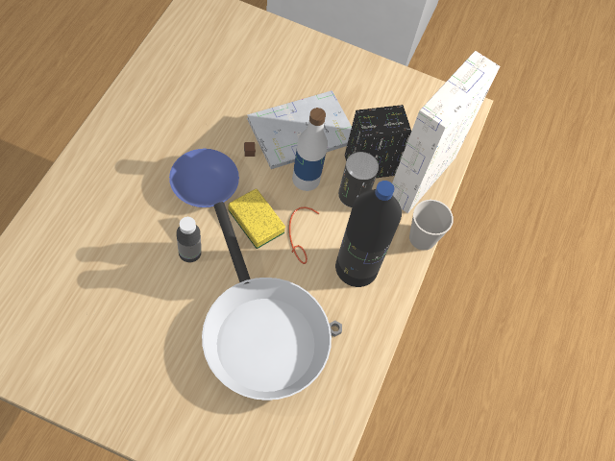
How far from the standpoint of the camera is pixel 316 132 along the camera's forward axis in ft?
4.768

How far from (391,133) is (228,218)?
365mm

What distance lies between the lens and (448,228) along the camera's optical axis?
1.510m

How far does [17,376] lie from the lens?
1373 millimetres

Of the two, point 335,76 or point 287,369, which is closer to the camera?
point 287,369

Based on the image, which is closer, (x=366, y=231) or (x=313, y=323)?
(x=366, y=231)

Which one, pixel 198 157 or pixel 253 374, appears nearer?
pixel 253 374

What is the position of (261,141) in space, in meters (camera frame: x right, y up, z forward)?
(-0.099, 0.193, 1.648)

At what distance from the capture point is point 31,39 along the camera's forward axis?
9.308 feet

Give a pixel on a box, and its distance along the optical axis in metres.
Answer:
[442, 129], 1.349 metres

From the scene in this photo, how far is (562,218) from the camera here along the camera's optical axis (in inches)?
106.07

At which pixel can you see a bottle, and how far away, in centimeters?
[310, 153], 149.3 centimeters

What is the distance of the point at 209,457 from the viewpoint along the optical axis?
52.72 inches

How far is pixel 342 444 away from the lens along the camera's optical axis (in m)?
1.373

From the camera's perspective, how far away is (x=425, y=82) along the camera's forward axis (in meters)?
1.790

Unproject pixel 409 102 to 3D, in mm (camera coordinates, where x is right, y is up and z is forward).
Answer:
(237, 297, 1757)

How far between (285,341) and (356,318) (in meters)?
0.150

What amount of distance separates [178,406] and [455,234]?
1480 mm

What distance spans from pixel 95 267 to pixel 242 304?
298 millimetres
